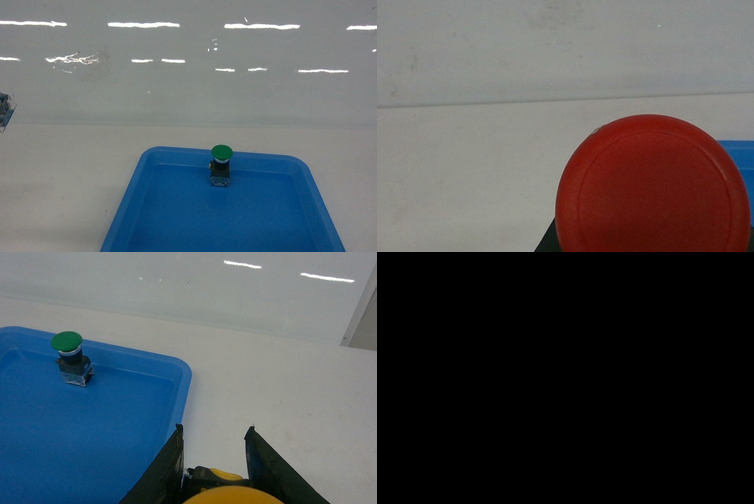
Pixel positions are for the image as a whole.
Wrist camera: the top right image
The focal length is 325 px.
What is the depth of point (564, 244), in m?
0.061
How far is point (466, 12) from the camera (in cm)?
47.8
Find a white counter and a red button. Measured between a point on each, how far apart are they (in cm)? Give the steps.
White counter: at (452, 172), depth ≈ 42.2 cm
Red button: at (653, 209), depth ≈ 6.3 cm
Offset in the image plane ≈ 22.6 cm
Depth offset = 42.2 − 6.3 = 35.9 cm
Straight-line distance = √(offset in the image plane² + depth offset²) = √(22.6² + 35.9²) = 42.4 cm
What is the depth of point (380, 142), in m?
0.465
